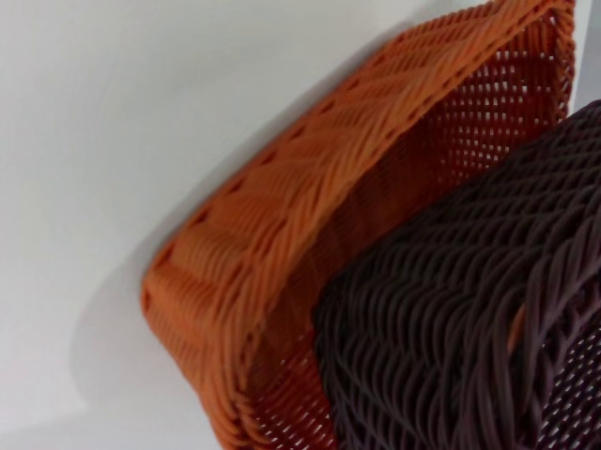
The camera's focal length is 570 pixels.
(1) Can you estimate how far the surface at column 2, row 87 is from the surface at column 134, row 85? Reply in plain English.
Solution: Looks like 5.0 centimeters.
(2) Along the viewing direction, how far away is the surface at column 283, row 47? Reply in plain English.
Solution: 27.9 centimeters or so.
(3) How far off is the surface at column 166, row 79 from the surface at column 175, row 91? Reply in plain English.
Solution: Best guess: 0.6 centimeters.
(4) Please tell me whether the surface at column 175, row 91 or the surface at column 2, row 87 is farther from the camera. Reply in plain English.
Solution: Farther: the surface at column 175, row 91
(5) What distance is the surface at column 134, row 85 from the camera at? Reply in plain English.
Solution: 22.6 centimeters or so.
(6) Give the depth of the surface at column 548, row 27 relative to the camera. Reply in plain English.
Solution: Looks like 32.2 centimeters.
